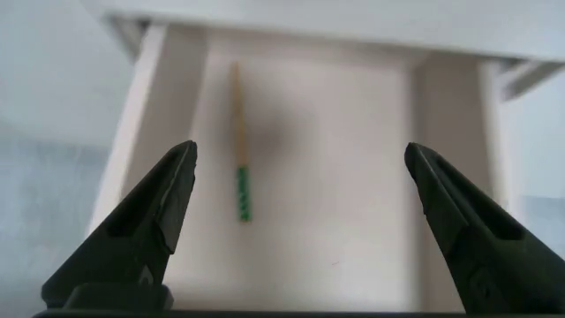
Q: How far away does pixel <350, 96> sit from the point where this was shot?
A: 43.2 centimetres
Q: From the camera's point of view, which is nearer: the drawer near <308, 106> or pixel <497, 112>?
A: Pixel <497, 112>
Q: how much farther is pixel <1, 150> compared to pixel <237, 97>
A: 34.4 centimetres
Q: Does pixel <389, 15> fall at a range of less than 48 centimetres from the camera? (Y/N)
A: Y
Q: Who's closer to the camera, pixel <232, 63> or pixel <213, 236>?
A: Pixel <213, 236>
